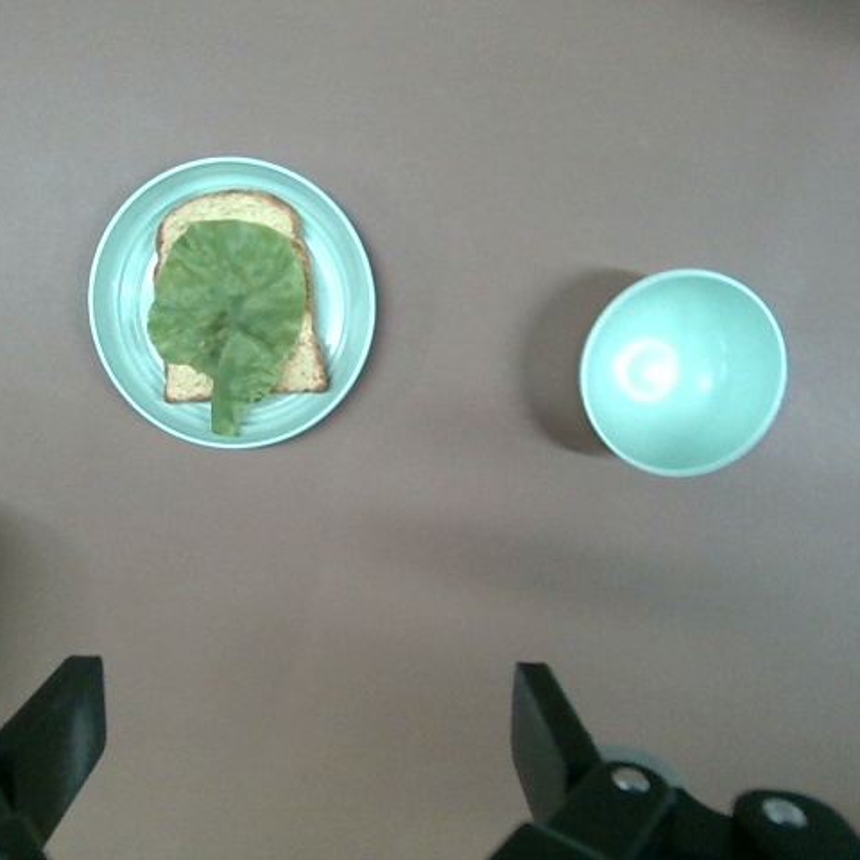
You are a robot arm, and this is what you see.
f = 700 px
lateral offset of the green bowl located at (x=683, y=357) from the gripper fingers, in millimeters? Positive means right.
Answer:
245
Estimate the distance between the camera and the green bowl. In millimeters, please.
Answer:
492
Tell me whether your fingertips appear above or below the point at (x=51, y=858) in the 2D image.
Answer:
above
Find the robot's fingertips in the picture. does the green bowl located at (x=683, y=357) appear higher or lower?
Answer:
higher
